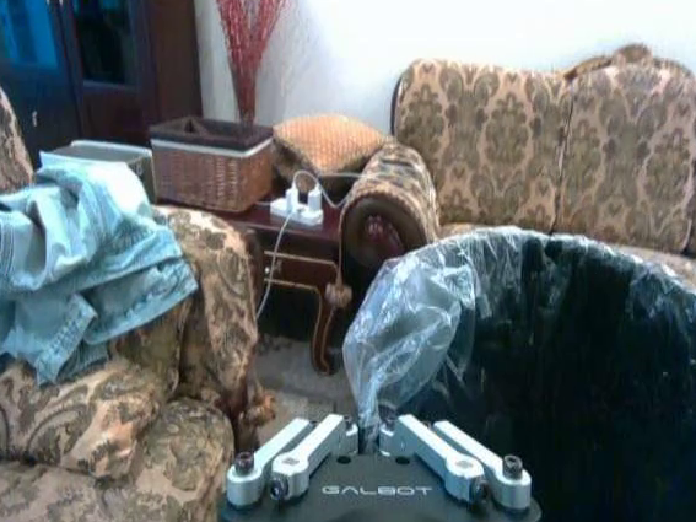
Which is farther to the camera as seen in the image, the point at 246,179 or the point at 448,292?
the point at 246,179

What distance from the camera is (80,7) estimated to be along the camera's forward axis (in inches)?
72.69

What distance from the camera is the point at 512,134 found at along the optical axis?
174.8 cm

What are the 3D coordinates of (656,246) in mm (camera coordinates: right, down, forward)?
(1308, -47, 1694)

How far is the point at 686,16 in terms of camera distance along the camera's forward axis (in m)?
1.798

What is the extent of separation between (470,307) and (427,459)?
3.33 inches

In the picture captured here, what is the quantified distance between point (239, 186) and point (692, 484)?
1.472 m

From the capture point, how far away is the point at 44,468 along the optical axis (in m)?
0.707

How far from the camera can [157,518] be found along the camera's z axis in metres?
0.664

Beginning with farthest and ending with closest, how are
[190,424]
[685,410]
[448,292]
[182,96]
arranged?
[182,96]
[190,424]
[685,410]
[448,292]

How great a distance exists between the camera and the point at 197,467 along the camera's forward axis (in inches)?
29.76

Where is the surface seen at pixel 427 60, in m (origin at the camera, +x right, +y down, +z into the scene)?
(0.354, -0.668, 1.793)

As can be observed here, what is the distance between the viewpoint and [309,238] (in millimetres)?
1495

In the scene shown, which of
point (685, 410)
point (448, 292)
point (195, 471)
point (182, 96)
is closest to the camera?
point (448, 292)

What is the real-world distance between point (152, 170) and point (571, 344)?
1758 millimetres

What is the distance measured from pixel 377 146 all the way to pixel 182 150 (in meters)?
0.837

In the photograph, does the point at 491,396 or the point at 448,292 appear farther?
the point at 491,396

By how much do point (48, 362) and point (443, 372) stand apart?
839mm

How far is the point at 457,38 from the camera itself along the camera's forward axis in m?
1.968

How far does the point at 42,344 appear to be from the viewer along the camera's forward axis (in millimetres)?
751

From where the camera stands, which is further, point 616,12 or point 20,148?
point 616,12

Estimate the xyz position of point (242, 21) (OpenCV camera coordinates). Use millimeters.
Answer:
(-511, -868, 1943)

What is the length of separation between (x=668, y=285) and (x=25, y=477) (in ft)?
3.063
